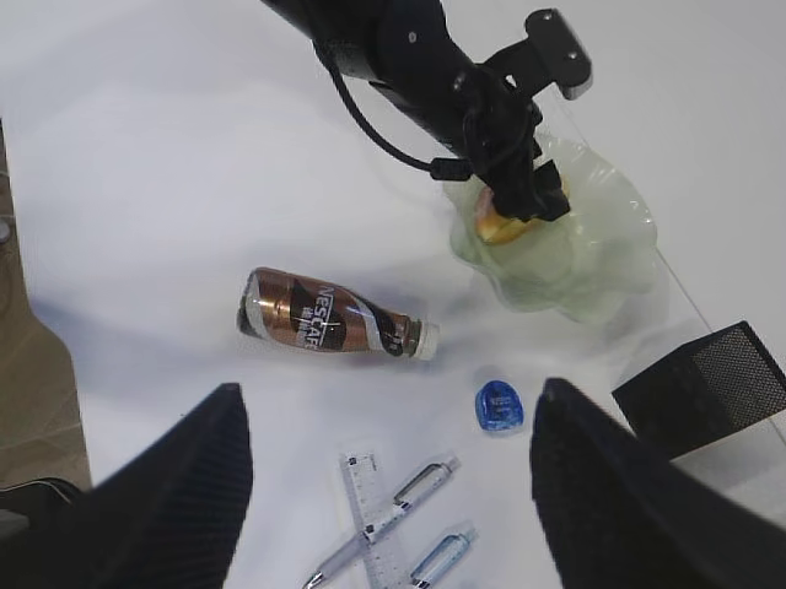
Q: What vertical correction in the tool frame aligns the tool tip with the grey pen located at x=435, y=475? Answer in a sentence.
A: In the gripper frame, the vertical correction needed to align with the grey pen located at x=435, y=475 is 273 millimetres down.
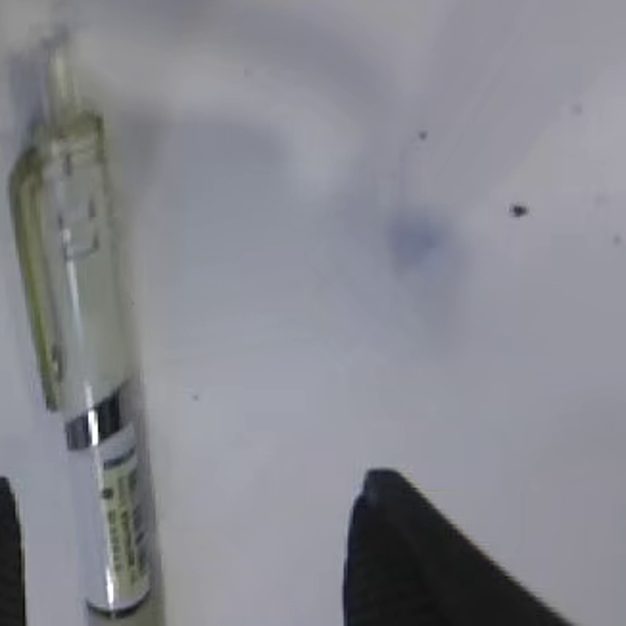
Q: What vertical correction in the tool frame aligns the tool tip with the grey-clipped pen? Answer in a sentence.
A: In the gripper frame, the vertical correction needed to align with the grey-clipped pen is 33 millimetres up.
